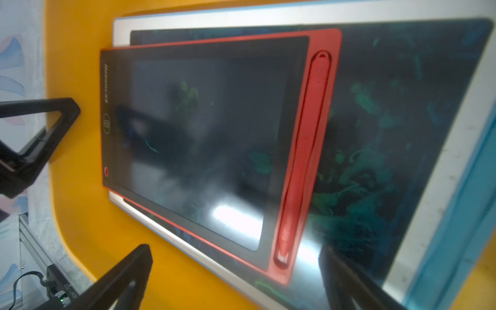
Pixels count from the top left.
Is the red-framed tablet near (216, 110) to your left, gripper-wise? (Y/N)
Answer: Y.
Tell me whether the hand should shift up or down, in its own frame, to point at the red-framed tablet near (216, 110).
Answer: Up.
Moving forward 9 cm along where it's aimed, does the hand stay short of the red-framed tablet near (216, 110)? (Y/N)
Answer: N.
